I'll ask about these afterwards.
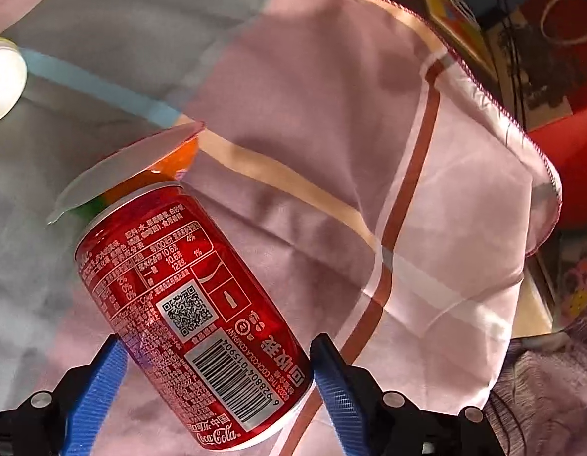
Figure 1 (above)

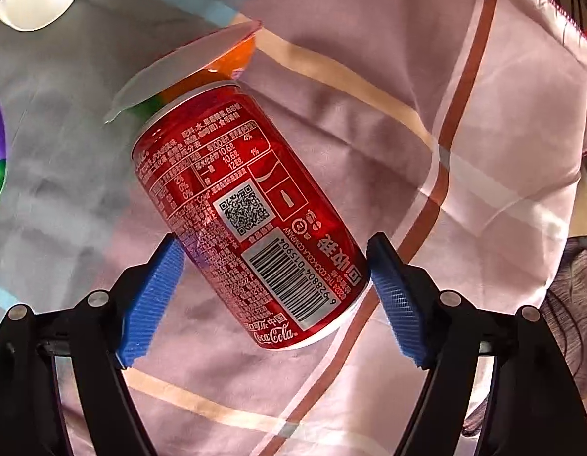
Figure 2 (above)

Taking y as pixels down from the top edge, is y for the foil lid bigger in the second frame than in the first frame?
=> No
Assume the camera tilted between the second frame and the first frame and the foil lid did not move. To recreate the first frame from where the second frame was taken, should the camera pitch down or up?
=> Up
